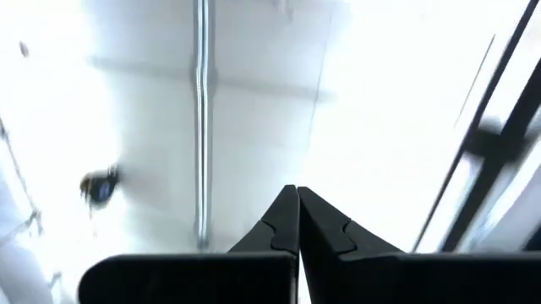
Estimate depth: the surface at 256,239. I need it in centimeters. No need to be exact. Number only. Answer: 7
